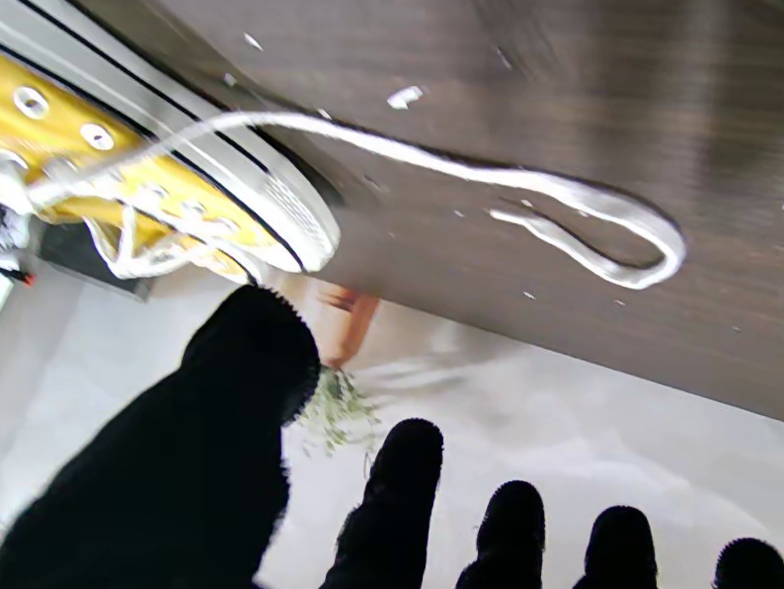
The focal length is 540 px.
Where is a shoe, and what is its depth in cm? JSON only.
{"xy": [35, 95], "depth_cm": 18.7}
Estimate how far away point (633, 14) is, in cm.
10.8
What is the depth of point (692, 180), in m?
0.163
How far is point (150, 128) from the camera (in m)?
0.223
